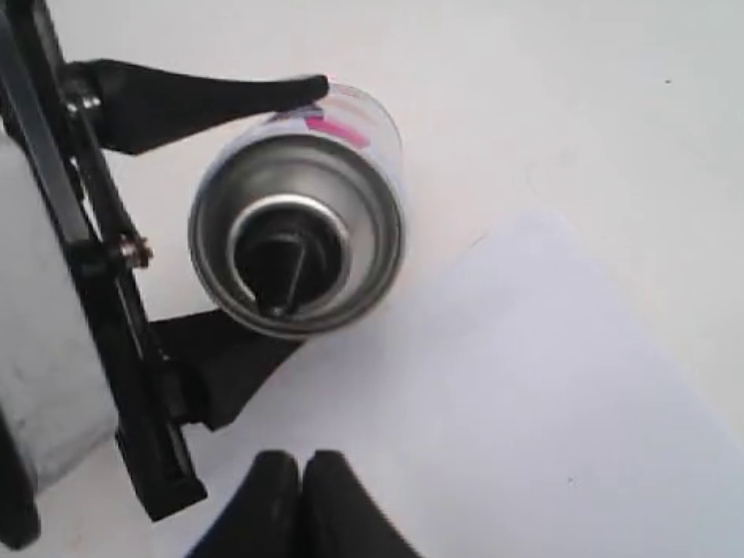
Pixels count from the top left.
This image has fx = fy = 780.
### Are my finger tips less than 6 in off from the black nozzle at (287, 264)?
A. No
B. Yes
B

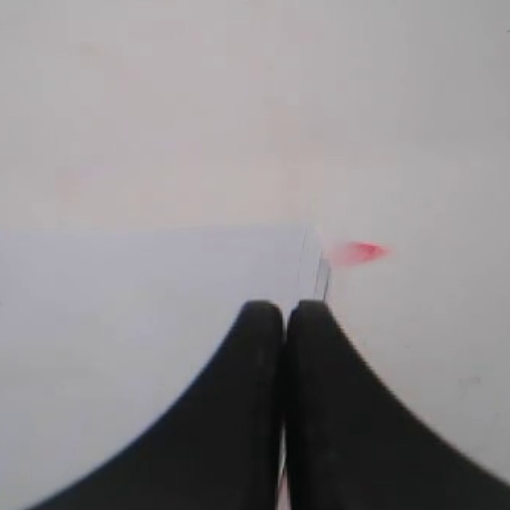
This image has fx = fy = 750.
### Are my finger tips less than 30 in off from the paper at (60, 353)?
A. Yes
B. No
A

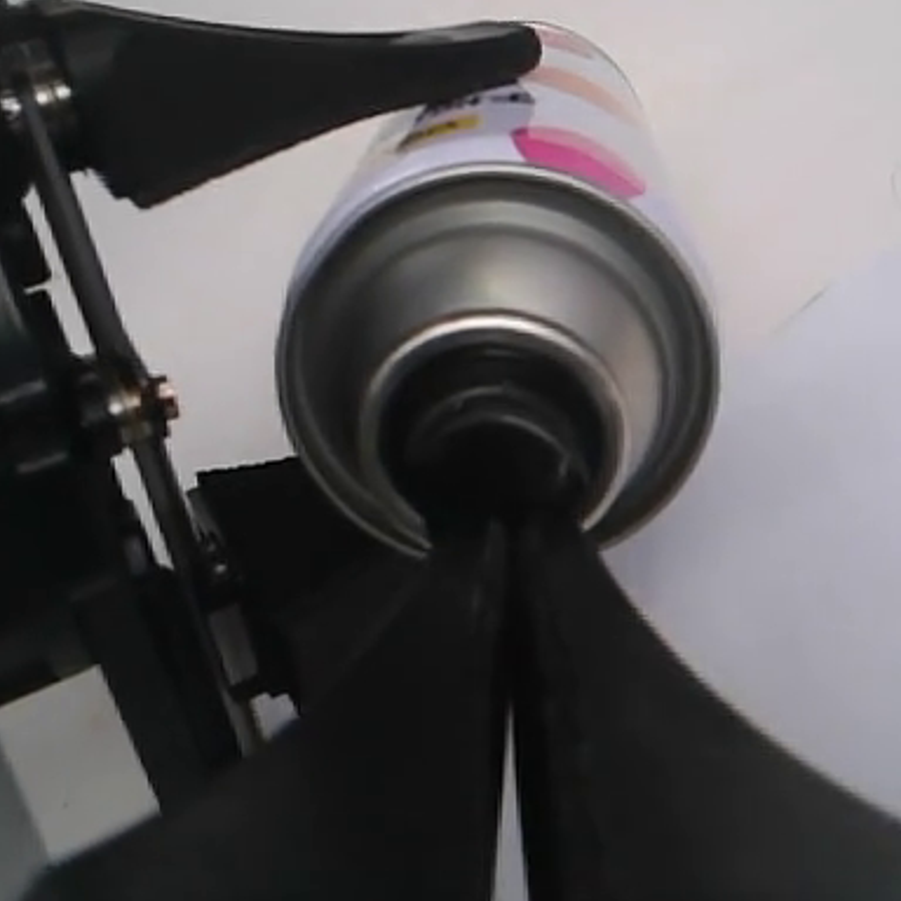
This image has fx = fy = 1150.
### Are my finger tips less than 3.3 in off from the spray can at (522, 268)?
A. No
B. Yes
B

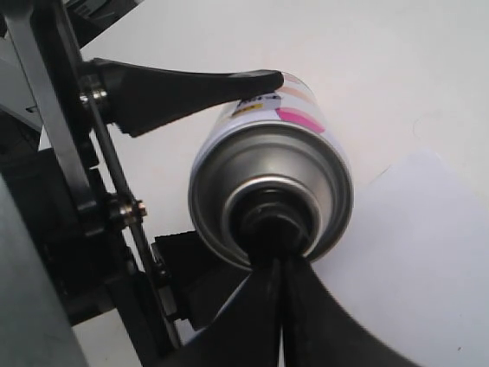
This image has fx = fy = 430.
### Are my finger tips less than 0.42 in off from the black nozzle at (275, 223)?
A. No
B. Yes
A

